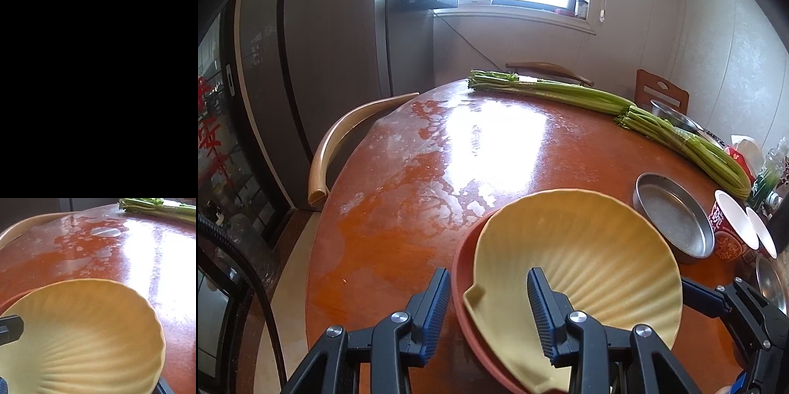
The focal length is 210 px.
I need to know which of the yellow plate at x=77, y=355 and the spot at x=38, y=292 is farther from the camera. The farther one is the spot at x=38, y=292.
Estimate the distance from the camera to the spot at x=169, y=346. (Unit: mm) 182 mm, roughly.
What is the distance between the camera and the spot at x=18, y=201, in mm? Looks like 886 mm.
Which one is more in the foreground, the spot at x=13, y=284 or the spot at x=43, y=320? The spot at x=43, y=320.
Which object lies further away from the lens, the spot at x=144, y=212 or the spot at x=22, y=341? The spot at x=144, y=212 is the more distant one.
